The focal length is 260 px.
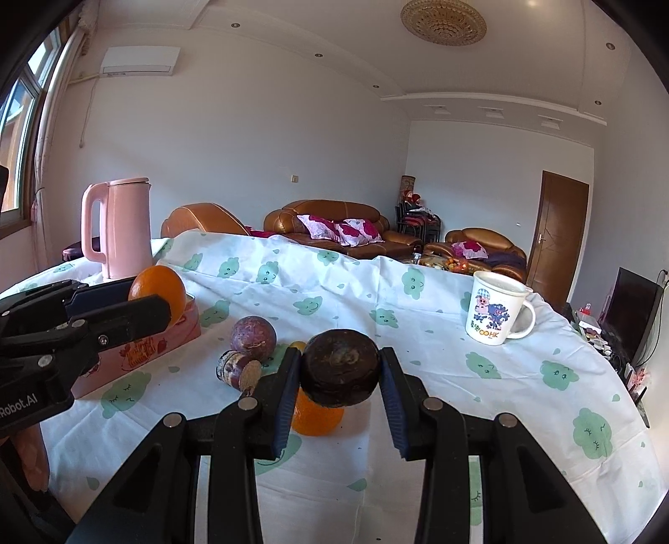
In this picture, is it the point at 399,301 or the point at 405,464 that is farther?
the point at 399,301

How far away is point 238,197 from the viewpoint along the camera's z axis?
8.088ft

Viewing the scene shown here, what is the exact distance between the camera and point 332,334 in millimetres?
118

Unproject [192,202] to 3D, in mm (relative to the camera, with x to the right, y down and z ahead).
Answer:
(-1421, -837, 2120)

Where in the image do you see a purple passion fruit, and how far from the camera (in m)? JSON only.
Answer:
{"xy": [253, 338], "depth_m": 0.238}

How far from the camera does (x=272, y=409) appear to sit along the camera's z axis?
7.5 cm

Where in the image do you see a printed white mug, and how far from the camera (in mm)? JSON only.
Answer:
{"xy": [496, 312], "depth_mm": 321}

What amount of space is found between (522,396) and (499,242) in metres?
3.768

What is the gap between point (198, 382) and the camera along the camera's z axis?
209 mm

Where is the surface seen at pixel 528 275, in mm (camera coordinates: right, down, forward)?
(3031, -211, 3250)

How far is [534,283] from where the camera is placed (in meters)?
3.206

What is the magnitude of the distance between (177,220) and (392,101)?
152.79 inches

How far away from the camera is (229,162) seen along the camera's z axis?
2258mm

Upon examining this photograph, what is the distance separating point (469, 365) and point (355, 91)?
4.077m

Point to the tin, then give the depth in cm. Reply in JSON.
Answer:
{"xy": [184, 331], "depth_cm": 25.9}

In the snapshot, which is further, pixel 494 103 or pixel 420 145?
pixel 420 145

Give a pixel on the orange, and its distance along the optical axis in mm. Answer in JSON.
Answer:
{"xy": [161, 289], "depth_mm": 106}

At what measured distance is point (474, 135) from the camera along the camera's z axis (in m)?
3.390

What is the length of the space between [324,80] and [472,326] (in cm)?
364.4

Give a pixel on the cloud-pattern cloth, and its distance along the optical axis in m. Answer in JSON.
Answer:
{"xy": [544, 377], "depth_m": 0.234}

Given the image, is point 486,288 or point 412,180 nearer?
point 486,288

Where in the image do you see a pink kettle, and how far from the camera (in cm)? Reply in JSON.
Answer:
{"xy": [121, 228], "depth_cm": 38.2}

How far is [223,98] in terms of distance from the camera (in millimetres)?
1898
